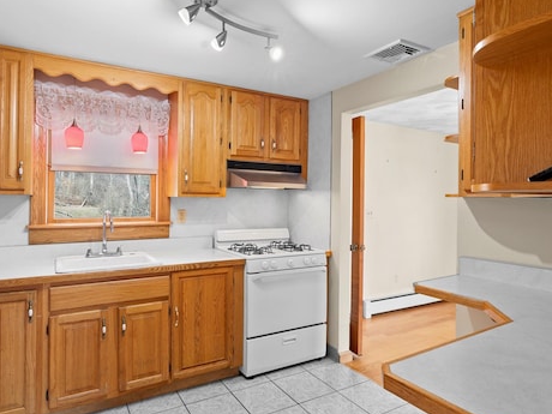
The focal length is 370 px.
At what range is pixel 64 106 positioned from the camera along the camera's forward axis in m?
2.51

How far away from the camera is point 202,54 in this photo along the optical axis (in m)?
2.37

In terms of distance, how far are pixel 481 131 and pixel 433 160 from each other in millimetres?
3956

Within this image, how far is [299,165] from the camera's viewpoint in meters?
3.48

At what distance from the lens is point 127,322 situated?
229 cm

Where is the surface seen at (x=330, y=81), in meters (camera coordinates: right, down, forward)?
(0.43, -1.02, 2.99)

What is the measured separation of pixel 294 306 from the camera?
2.98 metres

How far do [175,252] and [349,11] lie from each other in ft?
6.92

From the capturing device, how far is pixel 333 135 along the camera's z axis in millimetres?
3286

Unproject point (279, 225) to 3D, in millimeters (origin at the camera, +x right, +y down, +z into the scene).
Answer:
(19, 181, 3741)

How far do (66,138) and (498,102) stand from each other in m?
2.67

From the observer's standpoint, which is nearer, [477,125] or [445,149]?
[477,125]

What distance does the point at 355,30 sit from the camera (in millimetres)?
2103

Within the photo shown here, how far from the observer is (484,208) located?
7.04 ft

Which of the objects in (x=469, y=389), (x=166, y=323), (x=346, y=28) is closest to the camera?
(x=469, y=389)

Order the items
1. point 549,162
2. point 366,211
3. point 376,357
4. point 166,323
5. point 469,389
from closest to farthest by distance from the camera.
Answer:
point 469,389 < point 549,162 < point 166,323 < point 376,357 < point 366,211

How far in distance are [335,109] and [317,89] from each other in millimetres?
237

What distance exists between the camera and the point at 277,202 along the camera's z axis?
12.2 feet

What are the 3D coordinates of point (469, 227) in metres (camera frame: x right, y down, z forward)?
(1.11, 0.12, 2.22)

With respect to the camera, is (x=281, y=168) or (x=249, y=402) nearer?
(x=249, y=402)

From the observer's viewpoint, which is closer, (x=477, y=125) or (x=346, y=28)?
(x=477, y=125)

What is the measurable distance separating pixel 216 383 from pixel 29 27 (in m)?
2.60

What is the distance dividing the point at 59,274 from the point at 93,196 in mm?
903
